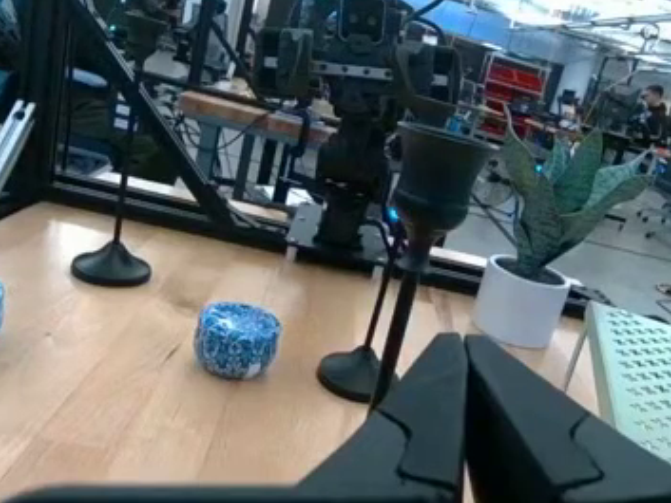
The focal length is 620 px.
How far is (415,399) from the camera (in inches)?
3.04

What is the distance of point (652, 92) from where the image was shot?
4970 mm

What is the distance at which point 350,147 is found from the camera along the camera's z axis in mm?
718

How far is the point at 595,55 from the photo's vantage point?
16.963 ft

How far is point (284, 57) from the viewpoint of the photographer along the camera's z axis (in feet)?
1.918

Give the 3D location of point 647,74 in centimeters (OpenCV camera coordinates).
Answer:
(272.3, -155.0, 511.1)

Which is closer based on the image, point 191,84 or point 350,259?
point 350,259

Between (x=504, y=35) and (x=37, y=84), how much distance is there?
5181 millimetres

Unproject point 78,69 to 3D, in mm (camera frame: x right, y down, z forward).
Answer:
(-289, -208, 741)

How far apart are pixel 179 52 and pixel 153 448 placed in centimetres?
219.6

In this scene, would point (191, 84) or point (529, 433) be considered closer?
point (529, 433)

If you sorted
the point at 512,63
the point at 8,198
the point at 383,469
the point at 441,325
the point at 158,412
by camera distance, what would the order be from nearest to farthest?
1. the point at 383,469
2. the point at 158,412
3. the point at 441,325
4. the point at 8,198
5. the point at 512,63

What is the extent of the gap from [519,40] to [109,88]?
5.189 m

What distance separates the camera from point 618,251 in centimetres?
506.7

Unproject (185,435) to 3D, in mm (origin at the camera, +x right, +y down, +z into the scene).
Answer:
(-92, 115, 398)

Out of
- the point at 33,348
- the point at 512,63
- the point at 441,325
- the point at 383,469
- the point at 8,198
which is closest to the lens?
the point at 383,469

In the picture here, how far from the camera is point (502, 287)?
0.643 meters

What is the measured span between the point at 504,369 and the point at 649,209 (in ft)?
19.970

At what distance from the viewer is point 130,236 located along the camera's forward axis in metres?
0.706

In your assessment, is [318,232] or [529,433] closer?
[529,433]

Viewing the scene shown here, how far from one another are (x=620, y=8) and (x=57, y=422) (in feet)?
18.789

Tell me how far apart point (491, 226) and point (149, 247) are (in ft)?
15.186

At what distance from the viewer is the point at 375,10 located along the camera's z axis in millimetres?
596
